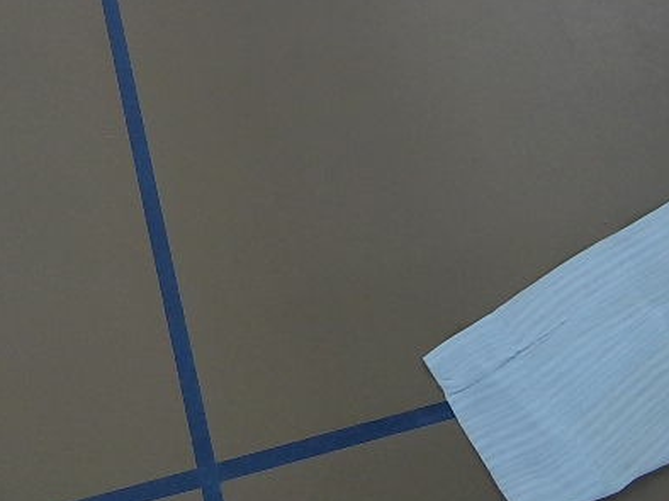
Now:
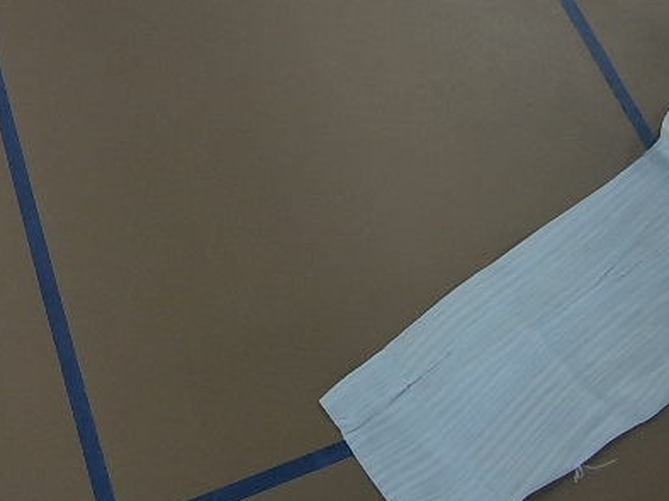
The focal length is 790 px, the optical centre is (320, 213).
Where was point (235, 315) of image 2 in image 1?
[341, 261]
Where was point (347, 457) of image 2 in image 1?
[449, 419]
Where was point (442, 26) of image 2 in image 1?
out of view
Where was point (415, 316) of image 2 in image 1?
[529, 281]
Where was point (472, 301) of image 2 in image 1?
[591, 271]
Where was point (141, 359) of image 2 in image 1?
[244, 297]
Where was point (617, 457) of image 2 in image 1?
out of view
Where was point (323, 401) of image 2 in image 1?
[427, 359]
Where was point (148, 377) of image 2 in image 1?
[250, 317]
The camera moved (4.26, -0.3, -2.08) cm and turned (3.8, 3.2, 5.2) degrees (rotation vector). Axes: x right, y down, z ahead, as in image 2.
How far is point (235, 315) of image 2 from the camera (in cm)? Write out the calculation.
In image 1: (341, 261)
Lens distortion: small
Corrected for the turn = (341, 261) rotated by (-3.8, -3.2, -5.2) degrees = (304, 314)
Parallax in x = 304 - 235 = 69 px
Pixels from centre = 304 - 320 = -16 px
Depth = (focal length * move right - pixels from centre * move ahead) / parallax = (790 * 4.26 - (-16) * (-2.08)) / 69 = (3365.4 - 33.28) / 69 = 3332.12 / 69 = 48.3 cm
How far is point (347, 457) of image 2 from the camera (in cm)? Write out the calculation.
In image 1: (449, 419)
Lens distortion: small
Corrected for the turn = (449, 419) rotated by (-3.8, -3.2, -5.2) degrees = (427, 463)
Parallax in x = 427 - 347 = 80 px
Pixels from centre = 427 - 320 = 107 px
Depth = (focal length * move right - pixels from centre * move ahead) / parallax = (790 * 4.26 - 107 * (-2.08)) / 80 = (3365.4 - (-222.56)) / 80 = 3587.96 / 80 = 44.8 cm
